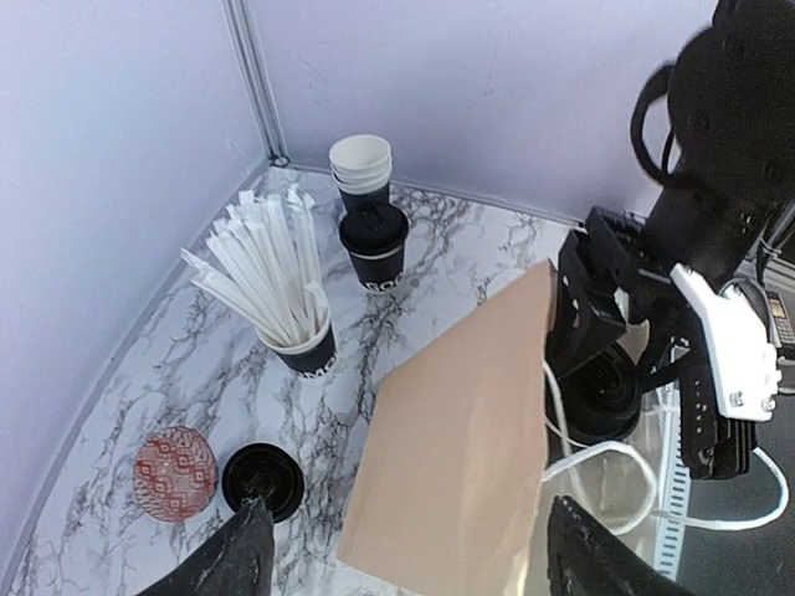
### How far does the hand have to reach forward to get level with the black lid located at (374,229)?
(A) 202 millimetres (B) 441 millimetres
B

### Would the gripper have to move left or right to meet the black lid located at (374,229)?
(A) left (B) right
A

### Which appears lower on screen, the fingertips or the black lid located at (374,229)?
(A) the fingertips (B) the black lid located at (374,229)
A

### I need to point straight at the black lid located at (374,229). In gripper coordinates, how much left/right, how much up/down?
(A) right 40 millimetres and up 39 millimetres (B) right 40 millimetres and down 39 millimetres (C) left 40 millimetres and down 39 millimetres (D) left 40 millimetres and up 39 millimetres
C

